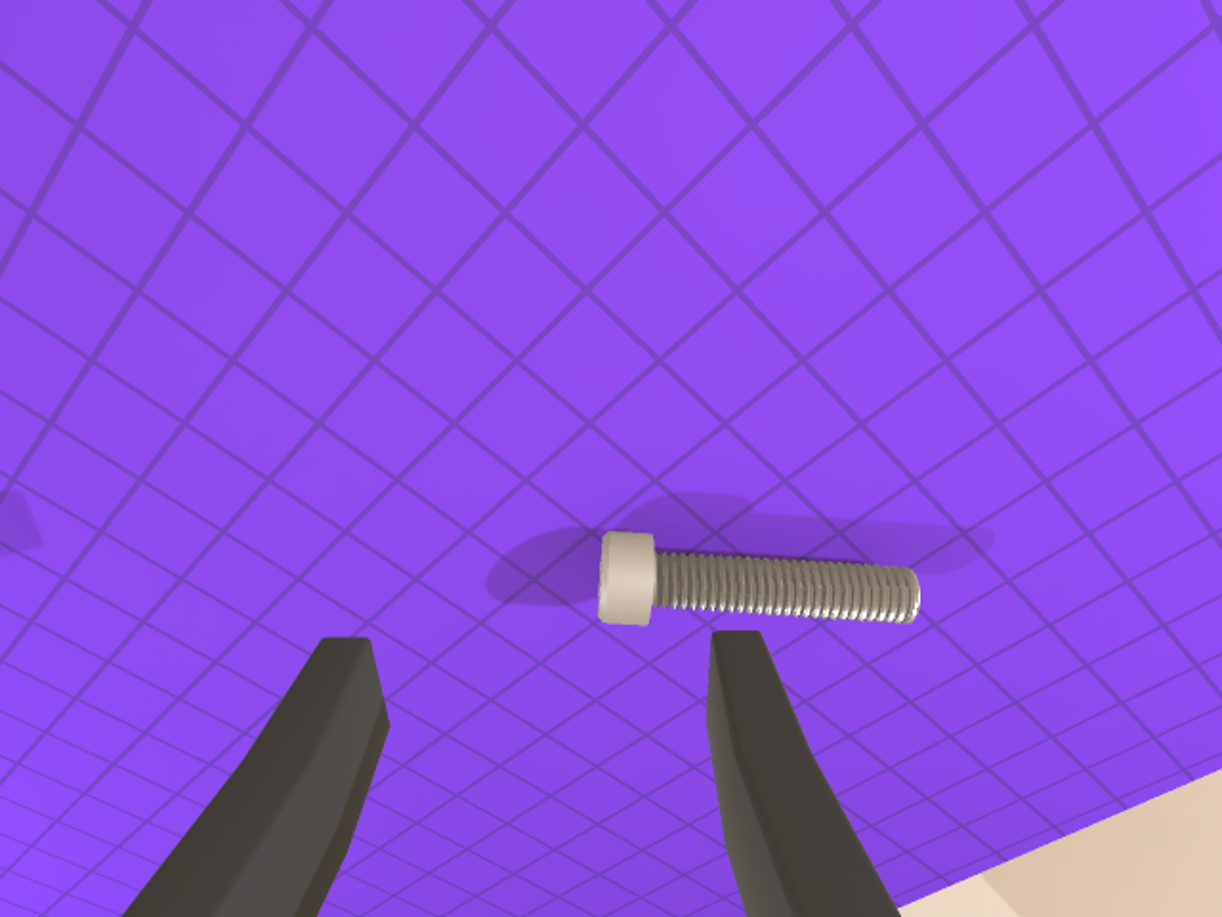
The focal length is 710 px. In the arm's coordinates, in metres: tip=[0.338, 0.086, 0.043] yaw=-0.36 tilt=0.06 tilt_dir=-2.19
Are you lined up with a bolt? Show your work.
Bolt: pixel (747, 585)
Going straight down, the gripper lands at: (582, 340)
Gap right in the picture: about 0.052 m
Gap up in the picture: about -0.079 m
Picture right, in the arm's axes = (cos(yaw), sin(yaw)) = (cos(-0.36), sin(-0.36)) = (0.936, -0.352)
Picture up, in the arm's axes = (-sin(yaw), cos(yaw)) = (0.352, 0.936)
Move = gap right * picture right + gap up * picture up = 0.052 * (0.936, -0.352) + (-0.079) * (0.352, 0.936) = (0.021, -0.092) m
Target = tip + move = (0.338, 0.086) + (0.021, -0.092) = (0.359, -0.006) m
Length of the move = sqrt(0.021^2 + (-0.092)^2) = 0.094 m
Lined up (within 0.02 m)? 0.094 >= 0.02, so no
